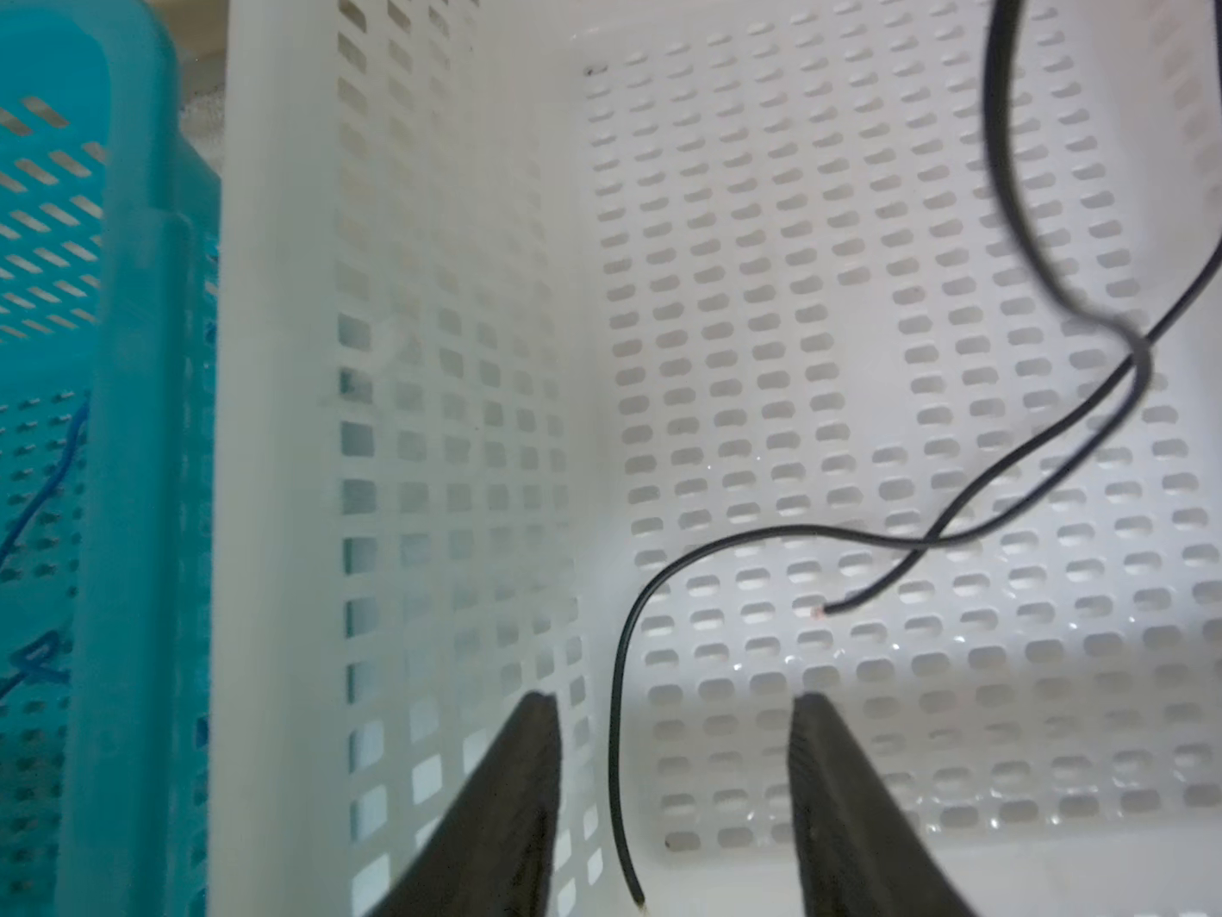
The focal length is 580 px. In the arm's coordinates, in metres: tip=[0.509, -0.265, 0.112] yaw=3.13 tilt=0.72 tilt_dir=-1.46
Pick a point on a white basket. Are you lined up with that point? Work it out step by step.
White basket: pixel (630, 297)
Where the gripper would land if lowered vertically: (701, 651)
Gap right in the picture ≈ -0.022 m
Gap up in the picture ≈ 0.107 m
Picture right, in the arm's axes = (cos(yaw), sin(yaw)) = (cos(3.13), sin(3.13)) = (-1.000, 0.012)
Picture up, in the arm's axes = (-sin(yaw), cos(yaw)) = (-0.012, -1.000)
Move = gap right × picture right + gap up × picture up = -0.022 × (-1.000, 0.012) + 0.107 × (-0.012, -1.000) = (0.021, -0.107) m
New position = tip + move = (0.509, -0.265) + (0.021, -0.107) = (0.530, -0.372) m
Length of the move = √(0.021² + (-0.107)²) = 0.109 m
Lined up (within 0.02 m)? 0.109 ≥ 0.02, so no
